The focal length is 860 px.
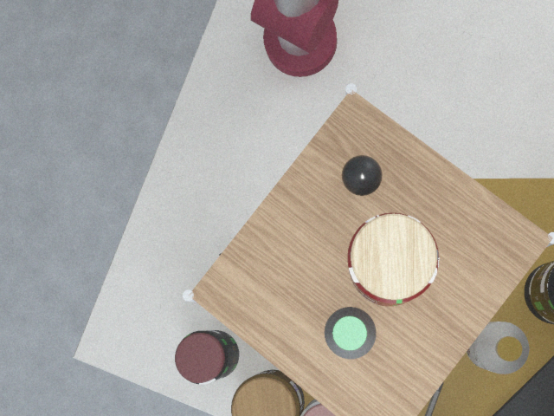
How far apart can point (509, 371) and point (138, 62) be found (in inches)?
52.57

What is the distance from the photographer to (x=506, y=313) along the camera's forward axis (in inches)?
47.95

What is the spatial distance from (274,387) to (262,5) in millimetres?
498

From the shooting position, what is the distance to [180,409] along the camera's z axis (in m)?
1.995

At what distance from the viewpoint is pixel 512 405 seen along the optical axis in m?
1.191

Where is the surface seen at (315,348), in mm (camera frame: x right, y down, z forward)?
(41, 149, 909)

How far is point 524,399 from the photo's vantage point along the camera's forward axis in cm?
119.1

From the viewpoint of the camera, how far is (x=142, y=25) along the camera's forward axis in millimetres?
2130

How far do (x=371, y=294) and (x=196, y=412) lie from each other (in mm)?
1295

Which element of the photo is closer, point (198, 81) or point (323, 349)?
point (323, 349)

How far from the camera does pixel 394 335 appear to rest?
0.903 m

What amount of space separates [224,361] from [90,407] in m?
1.000

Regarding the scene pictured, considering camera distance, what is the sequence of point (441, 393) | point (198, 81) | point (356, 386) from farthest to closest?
point (198, 81) > point (441, 393) > point (356, 386)

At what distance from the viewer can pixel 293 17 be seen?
3.701 feet

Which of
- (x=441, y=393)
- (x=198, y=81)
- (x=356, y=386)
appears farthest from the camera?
(x=198, y=81)

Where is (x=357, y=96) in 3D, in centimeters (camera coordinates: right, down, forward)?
(8.9, -12.2, 94.2)

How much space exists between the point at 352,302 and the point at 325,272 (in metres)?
0.043

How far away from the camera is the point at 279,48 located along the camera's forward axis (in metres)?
1.266

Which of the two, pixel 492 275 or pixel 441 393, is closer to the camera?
pixel 492 275

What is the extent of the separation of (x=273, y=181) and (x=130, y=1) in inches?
41.41

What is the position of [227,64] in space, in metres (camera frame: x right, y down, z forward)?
(-0.076, -0.217, 1.306)

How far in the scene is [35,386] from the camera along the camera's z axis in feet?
6.673
